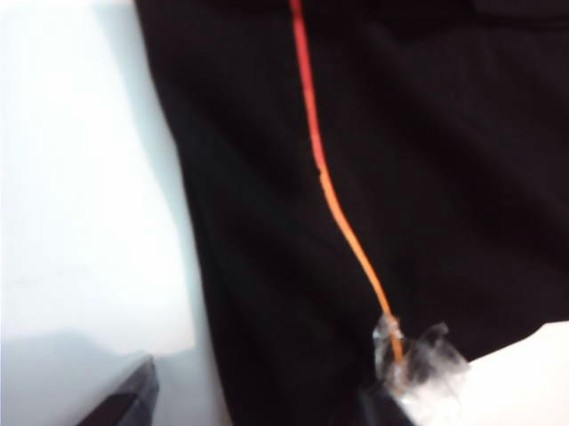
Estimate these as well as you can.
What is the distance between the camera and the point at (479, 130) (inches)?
5.2 in

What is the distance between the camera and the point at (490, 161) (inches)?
5.3 in

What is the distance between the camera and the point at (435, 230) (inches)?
5.2 in

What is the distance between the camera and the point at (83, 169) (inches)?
3.7 in

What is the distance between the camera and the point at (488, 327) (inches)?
5.7 in

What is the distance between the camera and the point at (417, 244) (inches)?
5.1 in

